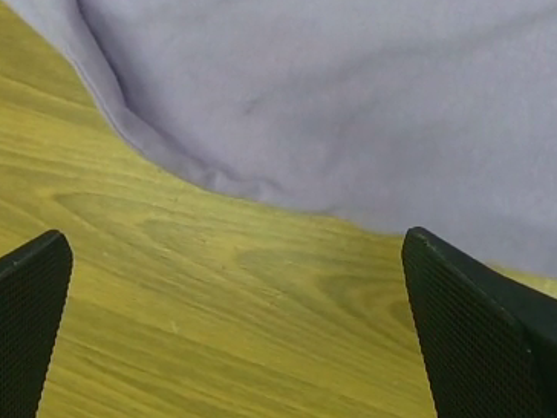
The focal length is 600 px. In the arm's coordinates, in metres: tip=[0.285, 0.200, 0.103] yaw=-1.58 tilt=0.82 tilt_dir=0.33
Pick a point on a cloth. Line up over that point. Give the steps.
Cloth: at (386, 11)
Going straight down, the gripper lands at: (318, 189)
Error right in the image ≈ 0.024 m
Error up in the image ≈ 0.066 m
Image right, in the arm's axes = (cos(yaw), sin(yaw)) = (cos(-1.58), sin(-1.58)) = (-0.009, -1.000)
Image up, in the arm's axes = (-sin(yaw), cos(yaw)) = (1.000, -0.009)
Move = error right × image right + error up × image up = 0.024 × (-0.009, -1.000) + 0.066 × (1.000, -0.009) = (0.066, -0.025) m
Target = tip + move = (0.285, 0.200) + (0.066, -0.025) = (0.351, 0.175) m
Length of the move = √(0.066² + (-0.025)²) = 0.071 m
Lined up already (within 0.02 m)? 0.071 ≥ 0.02, so no
